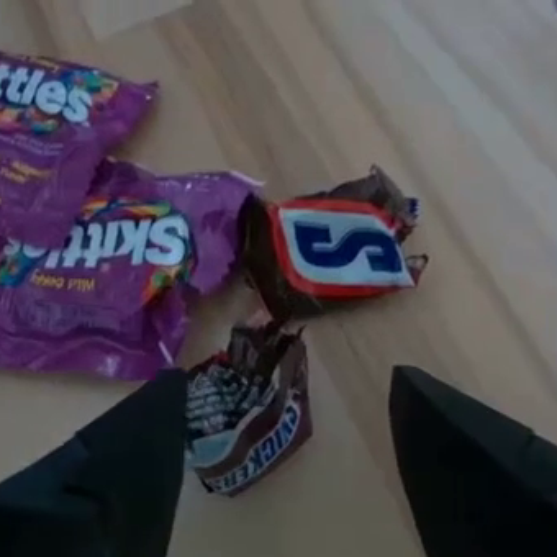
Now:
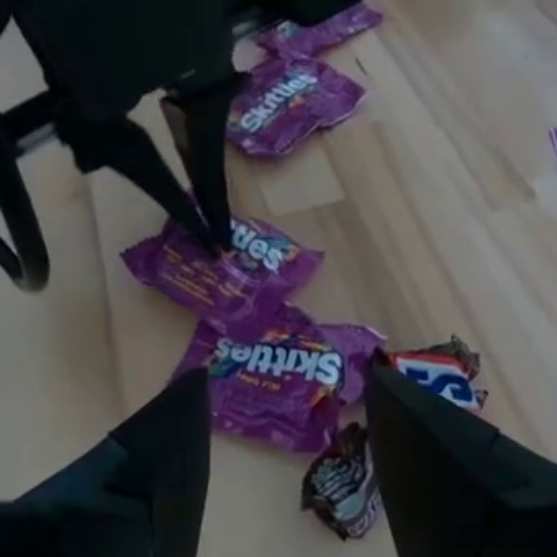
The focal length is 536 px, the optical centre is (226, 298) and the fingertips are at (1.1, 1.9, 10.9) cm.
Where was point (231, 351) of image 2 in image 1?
[23, 244]
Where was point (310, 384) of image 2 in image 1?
[139, 270]
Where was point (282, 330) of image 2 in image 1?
[97, 198]
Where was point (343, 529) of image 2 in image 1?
[205, 483]
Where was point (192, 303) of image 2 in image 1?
out of view
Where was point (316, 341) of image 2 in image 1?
[148, 202]
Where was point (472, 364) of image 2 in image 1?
[404, 214]
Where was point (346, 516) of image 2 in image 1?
[204, 462]
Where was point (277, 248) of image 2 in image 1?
[82, 88]
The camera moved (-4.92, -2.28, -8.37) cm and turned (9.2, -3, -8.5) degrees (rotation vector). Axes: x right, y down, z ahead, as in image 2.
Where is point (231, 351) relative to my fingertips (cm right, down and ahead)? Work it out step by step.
Same point in image 1: (23, 244)
Lens distortion: small
Corrected for the turn = (23, 244) rotated by (-9.2, 3, 8.5) degrees = (59, 304)
Parallax in x = 59 - 231 = -172 px
Pixels from centre = 59 - 226 = -167 px
Depth = (focal length * move right - pixels from centre * move ahead) / parallax = (536 * (-4.92) - (-167) * (-8.37)) / (-172) = (-2637.12 - 1397.79) / (-172) = -4034.91 / (-172) = 23.5 cm
Right of the camera = (x - centre x) * depth / focal length = (231 - 226) * 23.5 / 536 = 0.2 cm
Down from the camera = (y - centre y) * depth / focal length = (351 - 298) * 23.5 / 536 = 2.3 cm
From the fingertips = (right, down, depth) - fingertips = (0.2, 2.3, 23.5) - (1.1, 1.9, 10.9) = (-0.9, 0.4, 12.6) cm
Would the fingertips close on that exact spot? no
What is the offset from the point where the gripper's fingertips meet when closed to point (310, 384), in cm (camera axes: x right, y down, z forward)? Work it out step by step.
Same point in image 1: (139, 270)
Lens distortion: small
Corrected for the turn = (139, 270) rotated by (-9.2, 3, 8.5) degrees = (166, 345)
Parallax in x = 166 - 310 = -144 px
Pixels from centre = 166 - 226 = -60 px
Depth = (focal length * move right - pixels from centre * move ahead) / parallax = (536 * (-4.92) - (-60) * (-8.37)) / (-144) = (-2637.12 - 502.2) / (-144) = -3139.32 / (-144) = 21.8 cm
Right of the camera = (x - centre x) * depth / focal length = (310 - 226) * 21.8 / 536 = 3.4 cm
Down from the camera = (y - centre y) * depth / focal length = (384 - 298) * 21.8 / 536 = 3.5 cm
From the fingertips = (right, down, depth) - fingertips = (3.4, 3.5, 21.8) - (1.1, 1.9, 10.9) = (2.3, 1.6, 10.9) cm
Would the fingertips close on that exact spot? no
